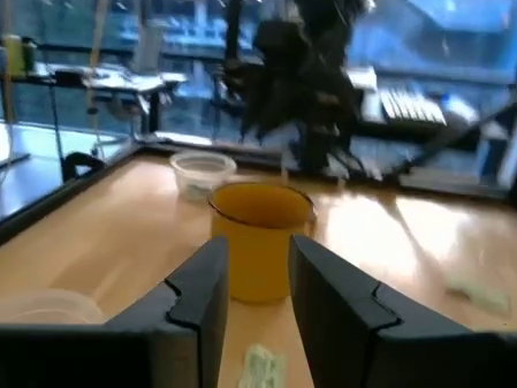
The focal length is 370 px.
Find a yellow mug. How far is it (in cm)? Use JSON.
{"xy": [264, 211], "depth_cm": 43.6}
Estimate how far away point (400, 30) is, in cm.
277.8
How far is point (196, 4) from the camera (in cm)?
304.0
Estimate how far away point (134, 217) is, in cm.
53.9
